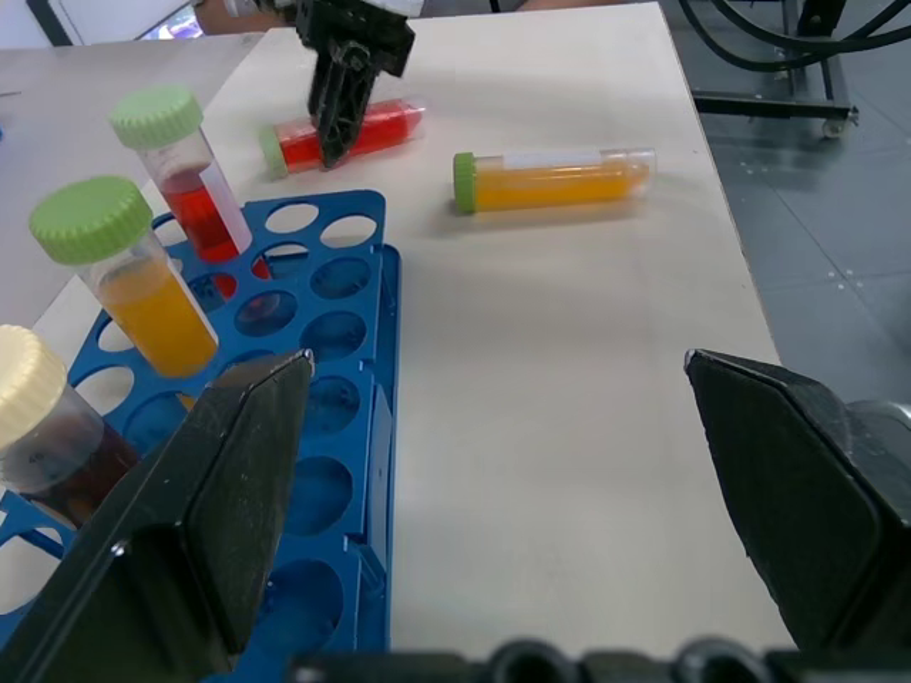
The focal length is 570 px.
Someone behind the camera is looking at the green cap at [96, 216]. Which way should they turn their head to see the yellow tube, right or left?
Right.
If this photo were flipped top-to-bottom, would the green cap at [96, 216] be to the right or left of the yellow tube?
Left.
